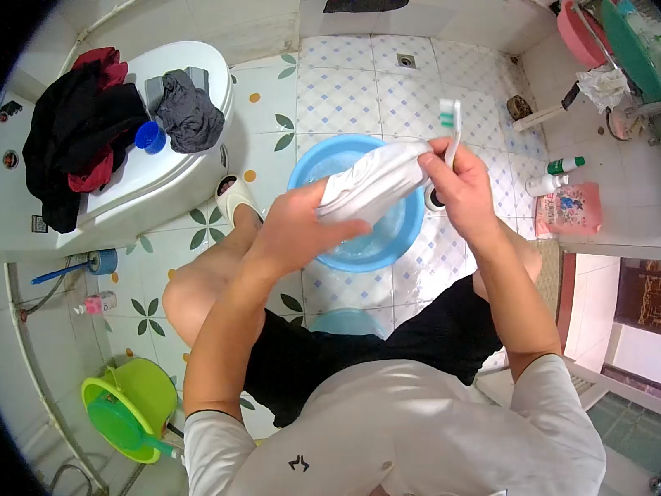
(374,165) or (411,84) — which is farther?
(411,84)

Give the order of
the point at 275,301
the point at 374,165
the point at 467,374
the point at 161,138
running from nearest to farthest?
the point at 374,165, the point at 161,138, the point at 467,374, the point at 275,301

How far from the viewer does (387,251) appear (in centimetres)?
71.3

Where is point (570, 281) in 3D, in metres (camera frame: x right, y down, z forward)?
(1.274, 0.172, 0.892)

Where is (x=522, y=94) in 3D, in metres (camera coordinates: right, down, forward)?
(1.003, -0.849, 0.880)

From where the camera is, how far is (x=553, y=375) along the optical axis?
0.615 ft

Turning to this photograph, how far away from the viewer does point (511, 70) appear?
2.769 ft

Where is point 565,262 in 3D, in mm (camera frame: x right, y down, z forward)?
(1214, 69, 893)

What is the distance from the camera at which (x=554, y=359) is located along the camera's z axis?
0.687ft

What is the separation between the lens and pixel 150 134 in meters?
0.313

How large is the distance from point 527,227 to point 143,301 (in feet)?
5.132

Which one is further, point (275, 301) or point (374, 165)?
point (275, 301)

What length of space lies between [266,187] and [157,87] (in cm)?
49.4

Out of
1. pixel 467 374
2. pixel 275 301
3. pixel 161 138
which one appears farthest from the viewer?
pixel 275 301

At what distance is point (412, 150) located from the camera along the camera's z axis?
0.235 meters

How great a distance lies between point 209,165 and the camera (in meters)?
0.648

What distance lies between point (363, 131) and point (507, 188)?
2.120 feet

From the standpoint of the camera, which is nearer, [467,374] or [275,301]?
[467,374]

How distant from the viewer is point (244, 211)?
2.272 feet

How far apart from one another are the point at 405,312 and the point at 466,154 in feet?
2.247

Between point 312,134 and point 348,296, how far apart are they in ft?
1.801

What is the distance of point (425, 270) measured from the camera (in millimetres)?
832

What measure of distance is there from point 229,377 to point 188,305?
109 millimetres
